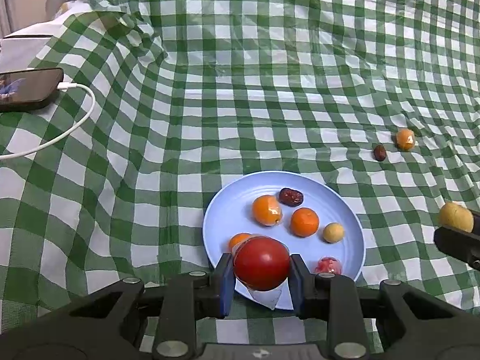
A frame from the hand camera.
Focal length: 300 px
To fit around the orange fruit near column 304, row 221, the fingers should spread 1.4 in.
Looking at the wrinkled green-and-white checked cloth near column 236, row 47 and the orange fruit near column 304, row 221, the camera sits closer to the orange fruit.
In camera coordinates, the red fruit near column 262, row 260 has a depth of 5.3 in.
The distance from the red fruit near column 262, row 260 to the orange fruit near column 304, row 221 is 9.5 in.
